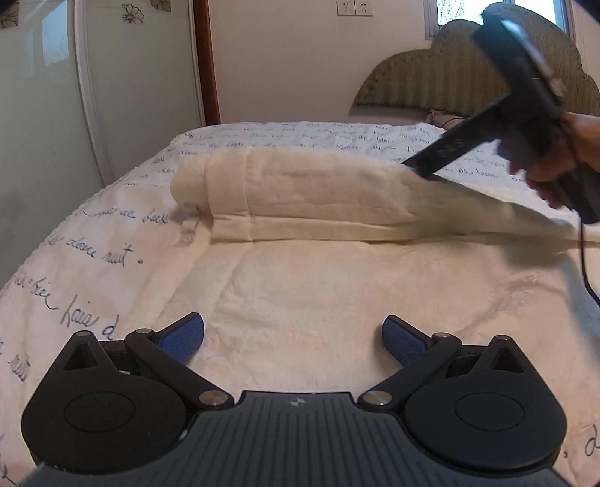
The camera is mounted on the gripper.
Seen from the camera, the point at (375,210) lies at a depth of 20.8 centimetres.
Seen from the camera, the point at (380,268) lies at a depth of 18.7 centimetres.
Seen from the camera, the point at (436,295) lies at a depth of 16.2 centimetres.
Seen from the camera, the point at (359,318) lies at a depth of 15.1 centimetres.
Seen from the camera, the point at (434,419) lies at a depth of 4.9 centimetres.
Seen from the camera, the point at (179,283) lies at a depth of 18.0 centimetres.
